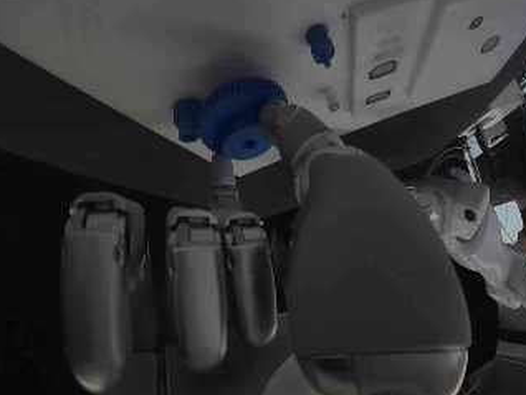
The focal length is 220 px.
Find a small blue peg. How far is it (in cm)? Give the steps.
Location: (320, 43)
Opposite edges: (314, 25), (327, 66)
Size in the image = sqrt((327 - 314)^2 + (66 - 25)^2) = 43 px
True size ≈ 2.2 cm
Distance = focal length * true size / size in the image = 220 * 2.2 / 43 = 11.3 cm
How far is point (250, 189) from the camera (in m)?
0.382
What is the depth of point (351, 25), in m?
0.119
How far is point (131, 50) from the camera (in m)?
0.095
